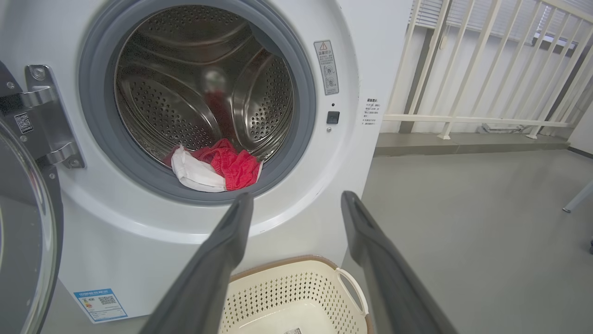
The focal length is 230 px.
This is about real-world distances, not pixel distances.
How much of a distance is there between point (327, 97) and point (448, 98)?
153.3 centimetres

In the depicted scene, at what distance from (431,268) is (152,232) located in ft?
2.42

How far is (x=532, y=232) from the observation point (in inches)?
33.76

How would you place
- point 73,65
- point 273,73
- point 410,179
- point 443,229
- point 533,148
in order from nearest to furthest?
point 73,65 < point 273,73 < point 443,229 < point 410,179 < point 533,148

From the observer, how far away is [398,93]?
1433 mm

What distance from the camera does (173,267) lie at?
424 mm

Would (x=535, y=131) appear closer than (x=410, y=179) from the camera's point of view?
No

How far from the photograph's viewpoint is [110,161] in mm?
325

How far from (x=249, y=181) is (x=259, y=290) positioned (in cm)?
25.2

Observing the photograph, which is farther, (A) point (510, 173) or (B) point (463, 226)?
(A) point (510, 173)

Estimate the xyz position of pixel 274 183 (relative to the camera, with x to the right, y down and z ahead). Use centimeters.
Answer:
(-4.0, 4.0, 42.4)

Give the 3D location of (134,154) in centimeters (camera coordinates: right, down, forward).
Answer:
(-24.7, -1.1, 34.5)

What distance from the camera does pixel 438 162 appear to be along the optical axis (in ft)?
4.42

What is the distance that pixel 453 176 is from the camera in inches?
47.77

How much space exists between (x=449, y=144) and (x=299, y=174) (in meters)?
1.46

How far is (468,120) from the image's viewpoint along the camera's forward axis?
1.60 meters

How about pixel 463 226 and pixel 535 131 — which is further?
pixel 535 131

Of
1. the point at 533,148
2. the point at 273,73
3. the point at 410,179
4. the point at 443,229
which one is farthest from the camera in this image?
the point at 533,148

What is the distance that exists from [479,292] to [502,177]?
93.7 cm

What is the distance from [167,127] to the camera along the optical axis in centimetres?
61.0

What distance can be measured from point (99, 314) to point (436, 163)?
154.7 cm

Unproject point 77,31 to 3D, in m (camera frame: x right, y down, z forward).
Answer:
(-0.252, -0.151, 0.248)

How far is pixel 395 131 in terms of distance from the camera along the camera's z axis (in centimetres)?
159.9
